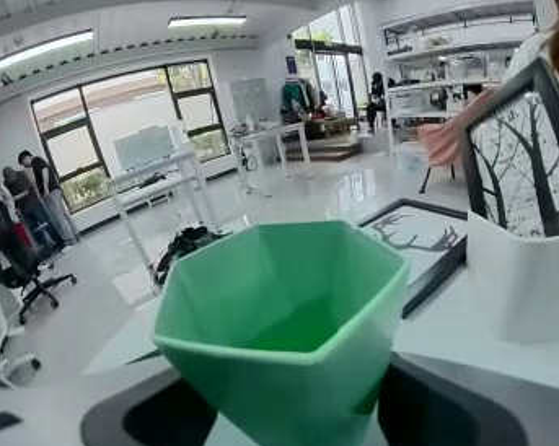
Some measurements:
Is it the case that the spot at (199, 113) is closer to the camera than the spot at (281, 321)? Answer: no
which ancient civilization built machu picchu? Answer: the inca
How far is the spot at (460, 178) from where the picture was taken? Answer: 7.0 ft
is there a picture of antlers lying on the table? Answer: yes, there's a framed picture with antlers on it.
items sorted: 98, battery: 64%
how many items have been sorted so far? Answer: 98 items have been sorted so far.
Given the spot at (173, 20) and the spot at (274, 163), return the one closer to the camera. Answer: the spot at (173, 20)
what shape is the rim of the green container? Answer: it's a polygon with straight sides and angled corners.
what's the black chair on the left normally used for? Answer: sitting at a desk
